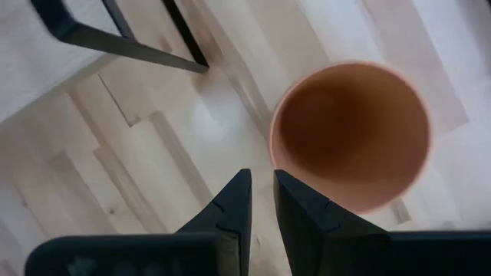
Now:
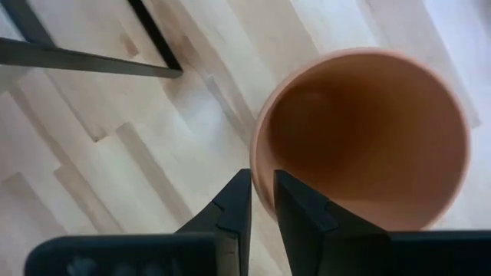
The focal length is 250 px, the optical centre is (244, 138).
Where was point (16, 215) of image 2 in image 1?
[59, 188]
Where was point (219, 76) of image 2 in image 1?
[240, 74]
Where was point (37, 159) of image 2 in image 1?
[80, 141]
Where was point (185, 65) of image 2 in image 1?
[211, 62]
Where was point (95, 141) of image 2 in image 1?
[130, 126]
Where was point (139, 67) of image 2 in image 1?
[181, 63]
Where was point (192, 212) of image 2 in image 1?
[211, 192]
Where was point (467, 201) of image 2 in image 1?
[456, 192]
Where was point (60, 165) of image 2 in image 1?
[98, 145]
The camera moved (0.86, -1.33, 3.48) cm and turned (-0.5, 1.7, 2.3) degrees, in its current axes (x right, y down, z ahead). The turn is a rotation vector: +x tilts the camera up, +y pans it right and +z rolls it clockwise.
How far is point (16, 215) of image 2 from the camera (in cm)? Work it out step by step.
Same point in image 1: (59, 188)
Lens distortion: small
Corrected for the turn = (59, 188) rotated by (0.5, -1.7, -2.3) degrees = (50, 195)
Shift in x = 50 - 16 = 34 px
Pixels from centre = 50 - 244 = -194 px
Depth = (focal length * move right - pixels from centre * move ahead) / shift = (250 * 0.86 - (-194) * 3.48) / 34 = (215 - (-675.12)) / 34 = 890.12 / 34 = 26.2 cm
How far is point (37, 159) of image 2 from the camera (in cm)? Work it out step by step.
Same point in image 1: (80, 141)
Lens distortion: small
Corrected for the turn = (80, 141) rotated by (0.5, -1.7, -2.3) degrees = (69, 146)
Shift in x = 69 - 37 = 32 px
Pixels from centre = 69 - 244 = -175 px
Depth = (focal length * move right - pixels from centre * move ahead) / shift = (250 * 0.86 - (-175) * 3.48) / 32 = (215 - (-609)) / 32 = 824 / 32 = 25.8 cm
